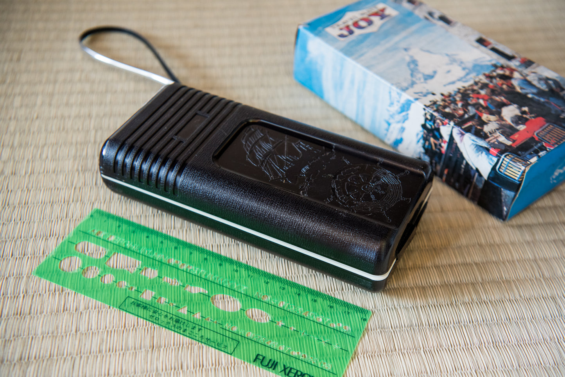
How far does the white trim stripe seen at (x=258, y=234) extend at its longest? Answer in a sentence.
I'd say 154 mm.
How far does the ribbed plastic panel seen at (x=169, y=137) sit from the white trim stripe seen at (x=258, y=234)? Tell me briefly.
roughly 76 mm
